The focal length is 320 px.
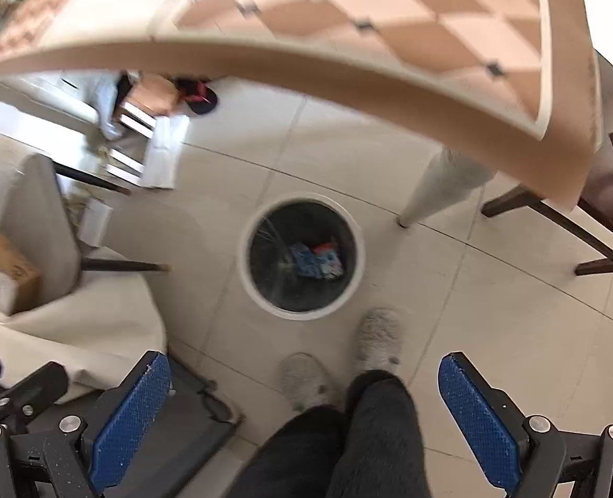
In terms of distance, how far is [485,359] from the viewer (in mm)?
800

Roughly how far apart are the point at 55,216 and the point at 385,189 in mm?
863

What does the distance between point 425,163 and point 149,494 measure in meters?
1.06

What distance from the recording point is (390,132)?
89.6 cm

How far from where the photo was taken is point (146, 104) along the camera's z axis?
93.4cm

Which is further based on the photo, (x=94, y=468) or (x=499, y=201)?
(x=499, y=201)

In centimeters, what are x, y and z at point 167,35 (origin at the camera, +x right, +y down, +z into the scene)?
(-10.6, -16.6, 19.2)

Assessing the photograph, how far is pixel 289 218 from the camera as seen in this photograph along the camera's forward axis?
0.72 metres

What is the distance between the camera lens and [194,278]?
97.3 centimetres

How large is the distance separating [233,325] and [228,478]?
1.503ft

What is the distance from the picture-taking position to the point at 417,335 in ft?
2.77

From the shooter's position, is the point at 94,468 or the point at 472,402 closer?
the point at 94,468

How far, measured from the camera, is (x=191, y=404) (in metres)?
0.81

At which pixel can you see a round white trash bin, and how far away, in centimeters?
[302, 256], 81.5 centimeters

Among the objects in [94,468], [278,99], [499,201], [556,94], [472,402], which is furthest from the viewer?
[278,99]

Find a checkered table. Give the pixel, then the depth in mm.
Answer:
[385,7], 164 mm

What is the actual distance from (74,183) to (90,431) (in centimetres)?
133.5

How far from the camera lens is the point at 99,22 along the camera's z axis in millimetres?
211

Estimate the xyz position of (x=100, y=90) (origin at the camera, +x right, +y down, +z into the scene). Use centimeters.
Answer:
(-70.3, -55.4, 84.4)
